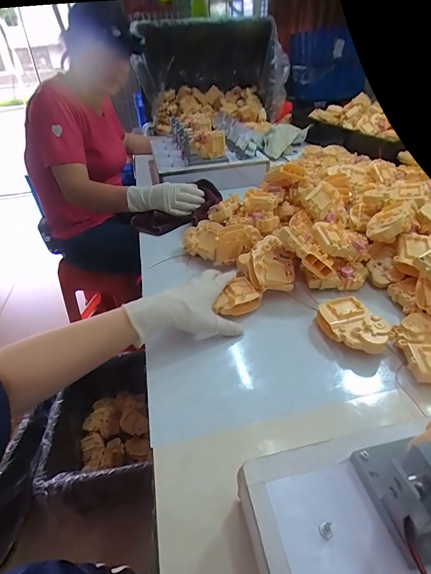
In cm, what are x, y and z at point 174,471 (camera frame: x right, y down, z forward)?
(-4.1, 18.0, 31.0)

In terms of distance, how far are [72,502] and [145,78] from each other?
5.245 ft

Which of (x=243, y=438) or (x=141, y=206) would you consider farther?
(x=141, y=206)

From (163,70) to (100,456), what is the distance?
162.6cm

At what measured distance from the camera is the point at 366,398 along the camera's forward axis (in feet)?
1.216

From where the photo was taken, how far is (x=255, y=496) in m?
0.232

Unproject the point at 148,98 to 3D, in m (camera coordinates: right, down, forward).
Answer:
(-0.292, -0.819, 1.378)

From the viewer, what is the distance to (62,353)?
369 millimetres

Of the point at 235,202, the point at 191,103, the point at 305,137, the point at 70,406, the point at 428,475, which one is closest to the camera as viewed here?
the point at 428,475

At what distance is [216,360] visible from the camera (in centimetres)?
43.1

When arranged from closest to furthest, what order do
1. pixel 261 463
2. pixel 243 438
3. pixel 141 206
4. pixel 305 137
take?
1. pixel 261 463
2. pixel 243 438
3. pixel 141 206
4. pixel 305 137

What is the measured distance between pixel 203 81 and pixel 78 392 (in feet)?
4.920

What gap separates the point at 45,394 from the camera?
0.365 m

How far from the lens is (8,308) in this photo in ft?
7.109

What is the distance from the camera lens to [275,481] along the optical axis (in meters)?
0.240

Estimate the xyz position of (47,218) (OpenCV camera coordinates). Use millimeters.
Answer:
(-554, -227, 1047)

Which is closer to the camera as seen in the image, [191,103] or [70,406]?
[70,406]

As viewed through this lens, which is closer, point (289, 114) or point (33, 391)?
point (33, 391)

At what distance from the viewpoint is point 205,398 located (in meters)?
0.409

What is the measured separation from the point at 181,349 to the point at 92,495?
0.665 m

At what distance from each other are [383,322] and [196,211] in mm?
462

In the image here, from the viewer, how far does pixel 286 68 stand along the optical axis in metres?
1.414

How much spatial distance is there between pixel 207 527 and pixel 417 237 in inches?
18.96
